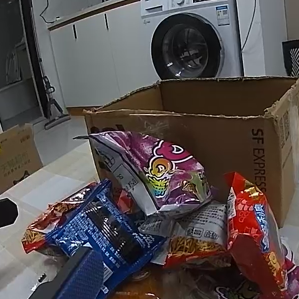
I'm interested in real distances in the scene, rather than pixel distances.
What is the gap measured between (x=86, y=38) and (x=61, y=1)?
0.726m

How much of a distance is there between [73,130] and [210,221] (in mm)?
2610

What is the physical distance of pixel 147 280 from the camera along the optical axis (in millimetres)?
197

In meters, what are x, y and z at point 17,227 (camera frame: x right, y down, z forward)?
(-0.180, 0.097, 0.375)

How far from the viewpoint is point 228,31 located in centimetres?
176.0

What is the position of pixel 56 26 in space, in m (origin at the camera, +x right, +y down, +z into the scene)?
(-0.972, -1.194, 2.802)

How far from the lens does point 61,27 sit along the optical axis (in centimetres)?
276.0

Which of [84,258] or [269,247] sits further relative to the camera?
[269,247]

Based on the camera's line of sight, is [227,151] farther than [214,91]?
No

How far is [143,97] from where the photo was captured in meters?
0.416

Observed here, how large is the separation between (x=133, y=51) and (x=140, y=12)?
0.304 m

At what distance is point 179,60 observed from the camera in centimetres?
206.6

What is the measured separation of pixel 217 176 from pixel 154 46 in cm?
191.6

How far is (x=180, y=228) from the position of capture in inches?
8.06

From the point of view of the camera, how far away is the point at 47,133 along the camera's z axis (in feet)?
9.415

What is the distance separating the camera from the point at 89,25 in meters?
2.497

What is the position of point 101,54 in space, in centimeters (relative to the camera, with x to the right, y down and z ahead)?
(-44.0, -80.3, 253.8)

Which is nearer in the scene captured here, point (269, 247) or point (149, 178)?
point (269, 247)

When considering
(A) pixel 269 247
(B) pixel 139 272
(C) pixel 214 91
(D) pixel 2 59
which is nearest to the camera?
(A) pixel 269 247

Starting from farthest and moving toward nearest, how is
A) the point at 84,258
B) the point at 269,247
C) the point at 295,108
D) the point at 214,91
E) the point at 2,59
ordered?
the point at 2,59, the point at 214,91, the point at 295,108, the point at 269,247, the point at 84,258

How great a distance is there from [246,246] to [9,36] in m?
3.581

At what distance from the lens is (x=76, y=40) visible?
105.70 inches

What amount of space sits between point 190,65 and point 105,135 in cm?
196.0
